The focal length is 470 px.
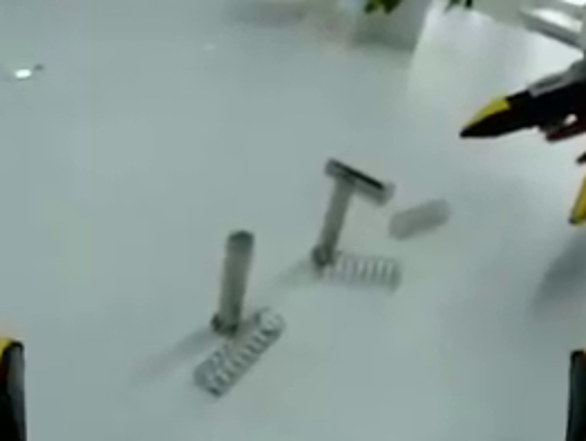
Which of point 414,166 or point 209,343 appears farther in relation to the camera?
point 414,166

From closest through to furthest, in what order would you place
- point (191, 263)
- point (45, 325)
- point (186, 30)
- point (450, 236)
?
point (45, 325), point (191, 263), point (450, 236), point (186, 30)

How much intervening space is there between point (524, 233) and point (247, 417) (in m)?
0.270

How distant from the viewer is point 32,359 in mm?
189

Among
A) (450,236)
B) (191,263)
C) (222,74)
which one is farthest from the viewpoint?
(222,74)

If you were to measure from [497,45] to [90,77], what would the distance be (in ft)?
3.405

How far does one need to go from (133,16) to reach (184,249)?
57.5 centimetres

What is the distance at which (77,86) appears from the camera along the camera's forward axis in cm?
43.4

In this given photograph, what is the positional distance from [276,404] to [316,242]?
4.97 inches

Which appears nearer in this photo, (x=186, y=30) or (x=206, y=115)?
(x=206, y=115)

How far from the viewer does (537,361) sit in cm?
24.1

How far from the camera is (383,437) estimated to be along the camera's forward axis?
19.5 centimetres

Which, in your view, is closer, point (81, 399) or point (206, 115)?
point (81, 399)

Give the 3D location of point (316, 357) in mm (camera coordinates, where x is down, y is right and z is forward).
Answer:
(68, 11, 229)

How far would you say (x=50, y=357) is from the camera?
0.634 feet

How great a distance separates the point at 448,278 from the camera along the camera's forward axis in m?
0.295

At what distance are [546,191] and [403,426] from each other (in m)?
0.325

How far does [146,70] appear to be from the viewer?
50.1 centimetres

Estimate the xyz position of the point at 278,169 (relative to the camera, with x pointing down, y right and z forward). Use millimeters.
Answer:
(-41, -12, 375)

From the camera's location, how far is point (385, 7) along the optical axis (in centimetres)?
78.5

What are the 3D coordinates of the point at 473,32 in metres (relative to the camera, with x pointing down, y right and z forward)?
(-0.527, 0.523, 1.218)

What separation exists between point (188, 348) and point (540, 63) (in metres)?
1.121

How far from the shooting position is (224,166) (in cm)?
36.2
